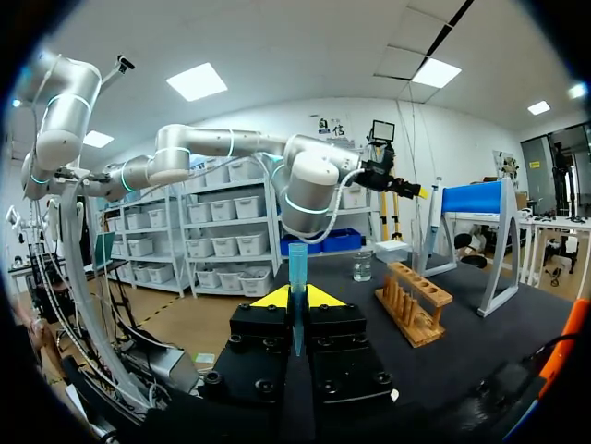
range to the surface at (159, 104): 185.1 cm.
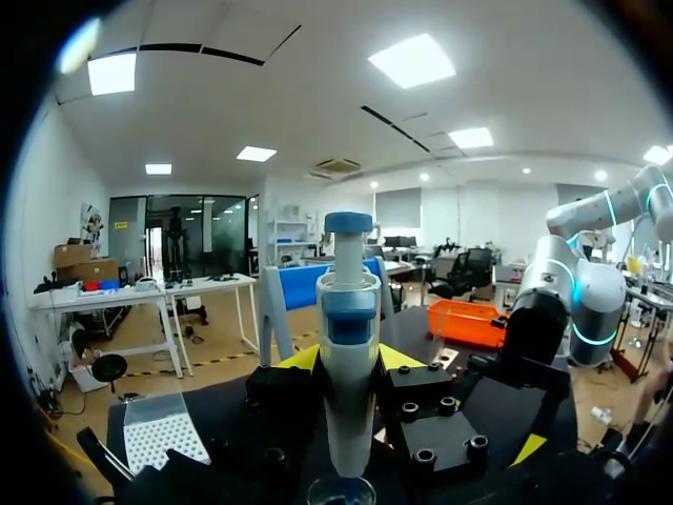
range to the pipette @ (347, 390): 7.7 cm.
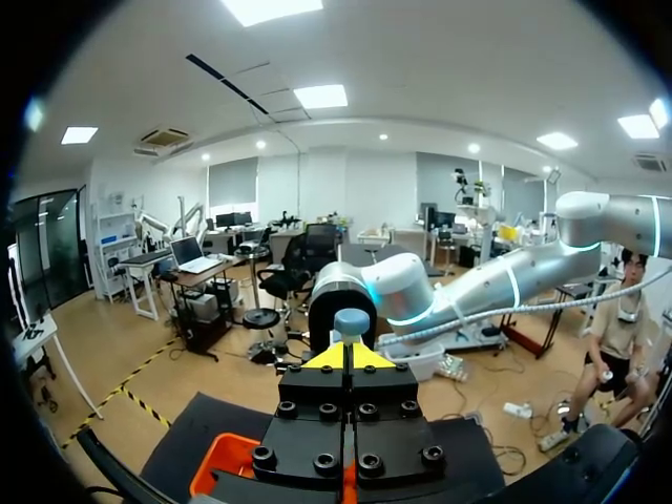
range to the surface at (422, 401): 121.2 cm.
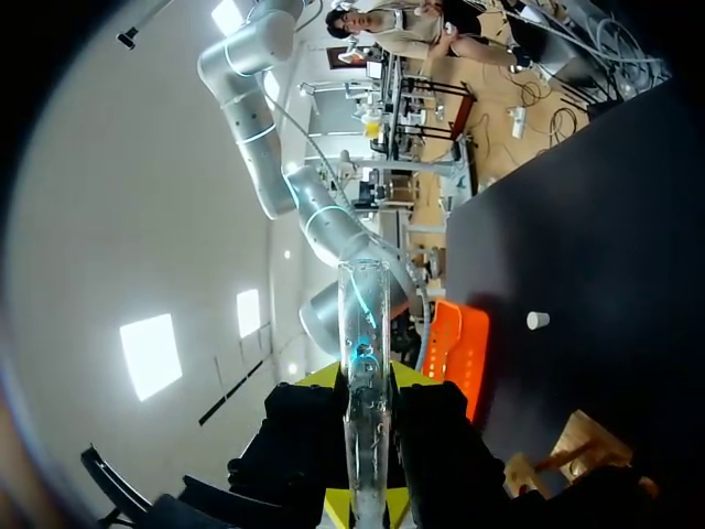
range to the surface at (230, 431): 204.3 cm.
